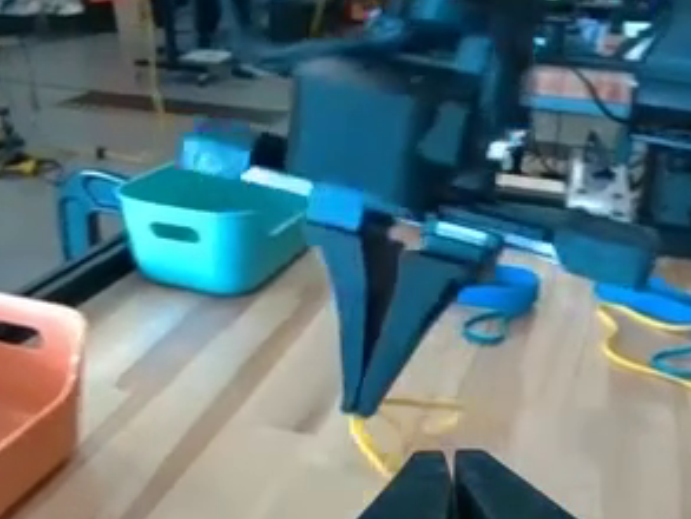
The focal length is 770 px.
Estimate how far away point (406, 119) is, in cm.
22.2
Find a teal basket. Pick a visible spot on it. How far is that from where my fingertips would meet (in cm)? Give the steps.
Where the fingertips would meet: pixel (457, 489), depth ~ 11.0 cm
Teal basket: pixel (211, 227), depth ~ 46.2 cm
Ahead = object depth - fingertip depth = 46.2 - 11.0 = 35.2 cm
Right of the fingertips ~ -11.6 cm
Down from the fingertips ~ -9.6 cm
Straight-line distance = sqrt(ahead**2 + right**2 + down**2) = sqrt(35.2**2 + (-11.6)**2 + (-9.6)**2) = 38.3 cm
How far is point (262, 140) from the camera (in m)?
0.28
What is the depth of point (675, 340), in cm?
47.5
